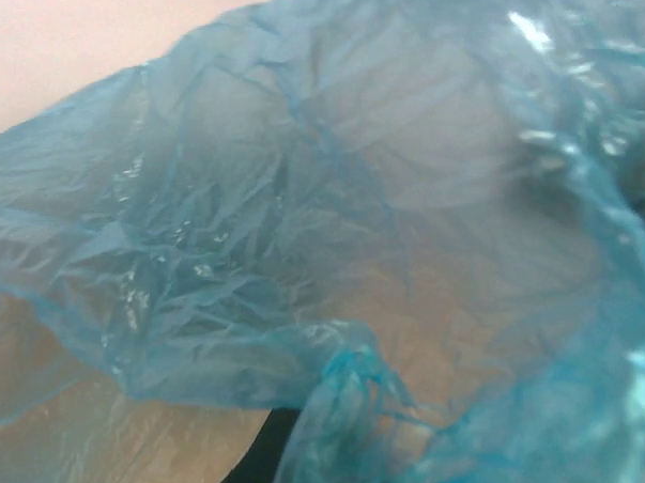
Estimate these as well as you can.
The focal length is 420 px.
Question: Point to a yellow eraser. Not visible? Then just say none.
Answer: none

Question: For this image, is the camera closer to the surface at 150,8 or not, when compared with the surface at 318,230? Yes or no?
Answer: No.

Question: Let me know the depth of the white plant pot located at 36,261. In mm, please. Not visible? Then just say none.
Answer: none

